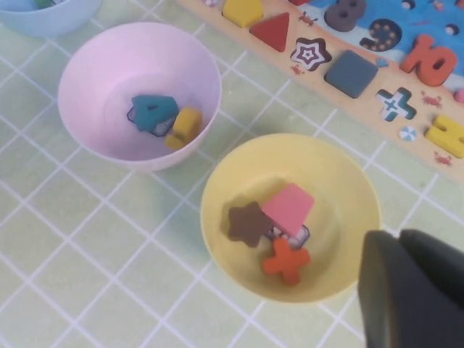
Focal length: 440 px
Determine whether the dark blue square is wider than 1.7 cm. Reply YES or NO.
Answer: YES
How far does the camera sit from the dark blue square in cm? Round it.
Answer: about 38 cm
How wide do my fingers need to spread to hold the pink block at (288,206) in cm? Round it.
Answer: about 3 cm
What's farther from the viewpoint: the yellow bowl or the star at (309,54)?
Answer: the star
